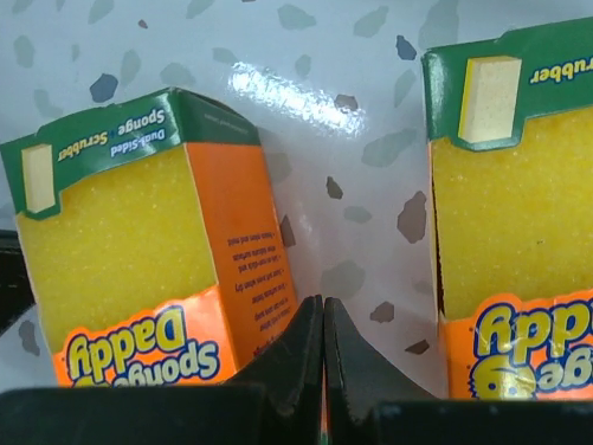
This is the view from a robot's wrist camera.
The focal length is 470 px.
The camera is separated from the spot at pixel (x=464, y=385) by 121 mm.
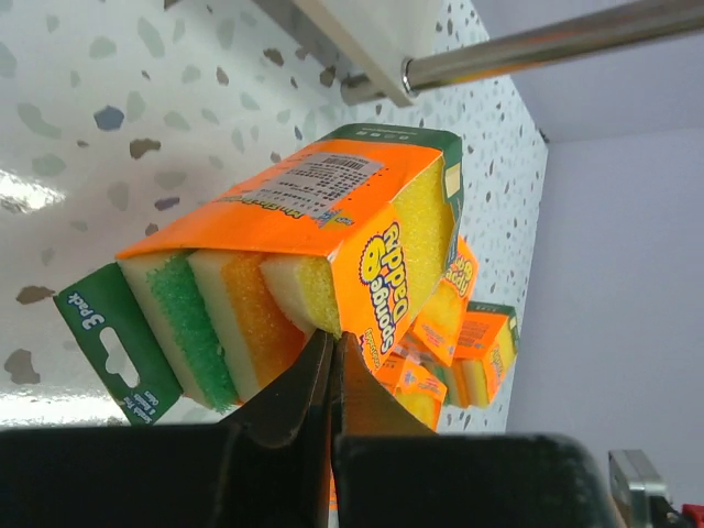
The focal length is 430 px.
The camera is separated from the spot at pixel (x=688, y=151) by 756 mm.
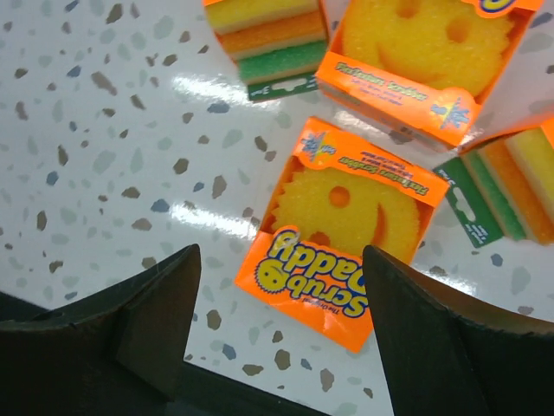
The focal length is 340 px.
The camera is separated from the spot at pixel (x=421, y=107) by 209 mm.
